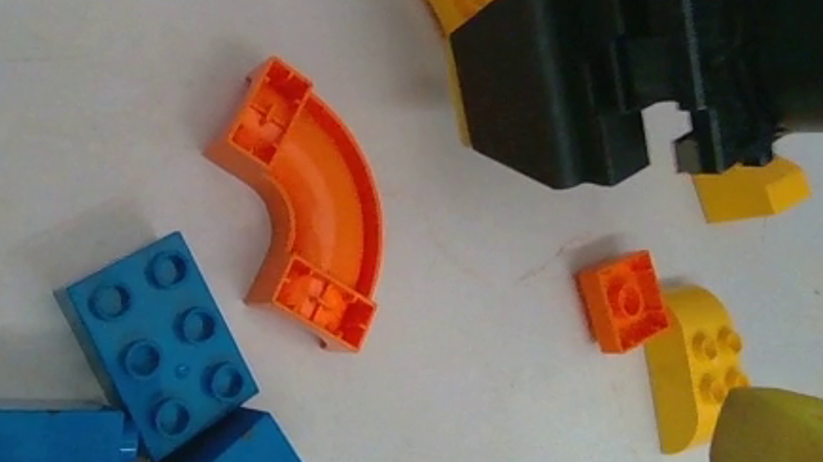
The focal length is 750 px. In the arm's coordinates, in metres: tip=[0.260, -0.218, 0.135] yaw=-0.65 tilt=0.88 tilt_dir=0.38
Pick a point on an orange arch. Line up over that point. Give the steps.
Orange arch: at (313, 207)
Going straight down, the gripper lands at: (120, 398)
Error right in the image ~ 0.056 m
Error up in the image ~ 0.053 m
Image right, in the arm's axes = (cos(yaw), sin(yaw)) = (cos(-0.65), sin(-0.65)) = (0.796, -0.605)
Image up, in the arm's axes = (-sin(yaw), cos(yaw)) = (0.605, 0.796)
Move = error right * image right + error up * image up = 0.056 * (0.796, -0.605) + 0.053 * (0.605, 0.796) = (0.077, 0.008) m
New position = tip + move = (0.260, -0.218) + (0.077, 0.008) = (0.337, -0.210) m
Distance to move = sqrt(0.077**2 + 0.008**2) = 0.077 m
Already lined up (within 0.02 m)? 0.077 >= 0.02, so no
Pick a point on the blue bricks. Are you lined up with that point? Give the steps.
Blue bricks: at (161, 334)
Going straight down, the gripper lands at: (120, 398)
Error right in the image ~ 0.010 m
Error up in the image ~ 0.015 m
Image right, in the arm's axes = (cos(yaw), sin(yaw)) = (cos(-0.65), sin(-0.65)) = (0.796, -0.605)
Image up, in the arm's axes = (-sin(yaw), cos(yaw)) = (0.605, 0.796)
Move = error right * image right + error up * image up = 0.010 * (0.796, -0.605) + 0.015 * (0.605, 0.796) = (0.017, 0.006) m
New position = tip + move = (0.260, -0.218) + (0.017, 0.006) = (0.277, -0.212) m
Distance to move = sqrt(0.017**2 + 0.006**2) = 0.018 m
Lined up (within 0.02 m)? 0.018 < 0.02, so yes
